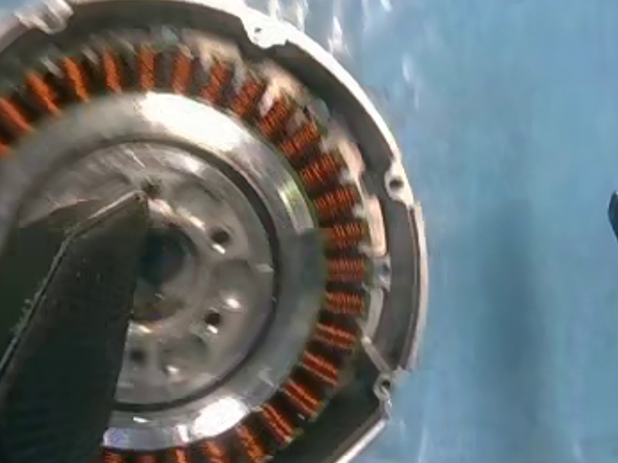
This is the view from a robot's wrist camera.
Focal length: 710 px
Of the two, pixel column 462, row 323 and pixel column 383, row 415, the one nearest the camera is pixel column 383, row 415.
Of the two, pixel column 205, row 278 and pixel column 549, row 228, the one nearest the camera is pixel column 205, row 278.
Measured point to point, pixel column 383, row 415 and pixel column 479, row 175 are 5.4 centimetres apart.
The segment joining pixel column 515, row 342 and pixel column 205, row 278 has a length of 7.1 centimetres.
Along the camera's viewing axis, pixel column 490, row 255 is 14.7 centimetres out.
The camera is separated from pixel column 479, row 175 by 14.5 centimetres.
